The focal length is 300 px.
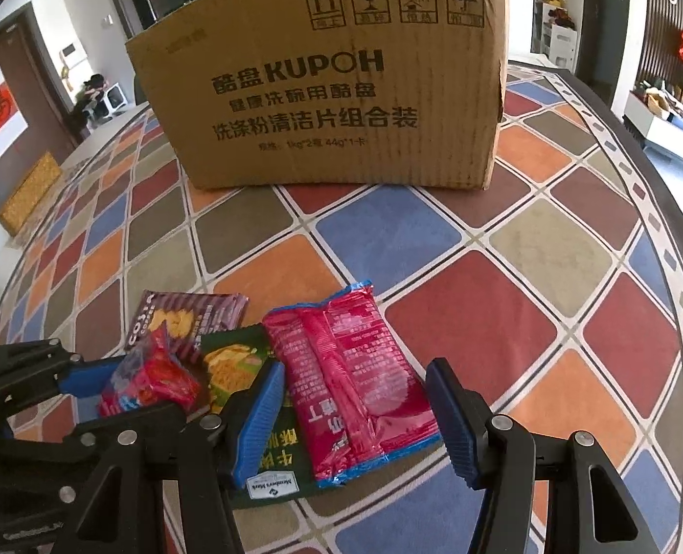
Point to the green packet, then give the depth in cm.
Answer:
[239, 371], 12.4 cm

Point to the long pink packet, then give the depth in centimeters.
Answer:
(352,376), 11.6 centimeters

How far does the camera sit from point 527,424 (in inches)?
3.97

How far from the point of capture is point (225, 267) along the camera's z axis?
0.600 feet

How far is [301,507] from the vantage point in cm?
10.0

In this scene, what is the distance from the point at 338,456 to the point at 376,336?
0.053 meters

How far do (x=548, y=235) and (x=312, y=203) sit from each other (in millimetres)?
155

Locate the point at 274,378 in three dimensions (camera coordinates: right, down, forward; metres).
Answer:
(-0.025, 0.037, 0.104)

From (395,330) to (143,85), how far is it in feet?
0.755

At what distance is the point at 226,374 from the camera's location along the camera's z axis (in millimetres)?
123

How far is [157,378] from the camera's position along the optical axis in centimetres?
10.8

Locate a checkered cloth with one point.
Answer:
(498, 317)

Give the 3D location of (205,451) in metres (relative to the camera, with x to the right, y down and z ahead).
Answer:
(-0.035, 0.044, 0.062)

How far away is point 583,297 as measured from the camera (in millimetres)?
125

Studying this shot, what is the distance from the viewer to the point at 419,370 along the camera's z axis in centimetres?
12.6

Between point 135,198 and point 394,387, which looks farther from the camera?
point 135,198

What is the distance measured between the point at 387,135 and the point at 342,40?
6.2 cm

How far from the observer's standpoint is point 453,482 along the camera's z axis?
0.096 meters

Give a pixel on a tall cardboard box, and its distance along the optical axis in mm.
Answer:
(332,78), 133 mm

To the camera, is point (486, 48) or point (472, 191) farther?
point (472, 191)

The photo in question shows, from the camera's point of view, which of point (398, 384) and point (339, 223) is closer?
point (398, 384)
